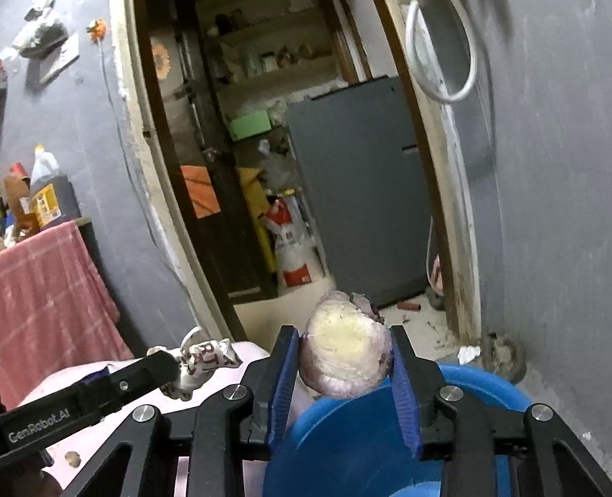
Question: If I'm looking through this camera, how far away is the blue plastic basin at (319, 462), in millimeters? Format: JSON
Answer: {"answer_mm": 297}

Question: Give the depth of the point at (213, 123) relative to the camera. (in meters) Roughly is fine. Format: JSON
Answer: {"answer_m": 1.44}

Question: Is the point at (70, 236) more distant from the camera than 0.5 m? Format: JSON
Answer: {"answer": true}

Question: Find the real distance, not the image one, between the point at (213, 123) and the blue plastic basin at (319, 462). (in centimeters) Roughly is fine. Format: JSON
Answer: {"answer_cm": 153}

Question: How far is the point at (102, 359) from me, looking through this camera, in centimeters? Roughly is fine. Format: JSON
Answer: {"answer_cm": 60}

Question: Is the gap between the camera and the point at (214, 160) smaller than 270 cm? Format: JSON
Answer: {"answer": true}

